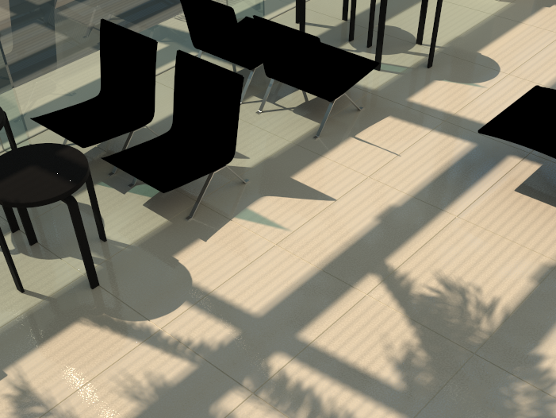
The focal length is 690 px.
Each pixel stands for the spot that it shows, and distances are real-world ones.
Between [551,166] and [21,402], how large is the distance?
4473mm

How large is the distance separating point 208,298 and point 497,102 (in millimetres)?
3584

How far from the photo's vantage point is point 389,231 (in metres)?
5.23

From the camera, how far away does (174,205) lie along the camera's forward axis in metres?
5.53

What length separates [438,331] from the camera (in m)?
4.39

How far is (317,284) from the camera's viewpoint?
4.77m

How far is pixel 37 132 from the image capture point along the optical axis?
6.42 m

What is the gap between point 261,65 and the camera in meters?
7.43

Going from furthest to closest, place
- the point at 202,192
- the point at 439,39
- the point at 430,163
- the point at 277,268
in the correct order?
the point at 439,39, the point at 430,163, the point at 202,192, the point at 277,268

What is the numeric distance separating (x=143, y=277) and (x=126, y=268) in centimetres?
17

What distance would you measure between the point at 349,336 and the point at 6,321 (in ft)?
7.45

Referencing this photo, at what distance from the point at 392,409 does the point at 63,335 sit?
2148 mm

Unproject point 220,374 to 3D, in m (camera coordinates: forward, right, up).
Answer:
(4.11, -0.35, -1.00)

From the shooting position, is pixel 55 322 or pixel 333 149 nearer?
pixel 55 322

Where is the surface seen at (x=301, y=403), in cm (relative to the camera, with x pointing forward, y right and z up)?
(393, 14, -112)

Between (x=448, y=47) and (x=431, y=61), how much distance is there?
0.50m

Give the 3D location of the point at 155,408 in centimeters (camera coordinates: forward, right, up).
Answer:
(390, -72, -115)

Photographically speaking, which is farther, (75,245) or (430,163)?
(430,163)

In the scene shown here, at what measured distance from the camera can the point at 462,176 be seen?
19.0 ft

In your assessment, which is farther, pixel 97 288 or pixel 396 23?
pixel 396 23

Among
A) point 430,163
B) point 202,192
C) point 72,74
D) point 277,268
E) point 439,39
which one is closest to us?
point 277,268

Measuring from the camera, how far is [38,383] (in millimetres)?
4068

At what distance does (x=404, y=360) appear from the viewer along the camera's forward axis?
4196 millimetres
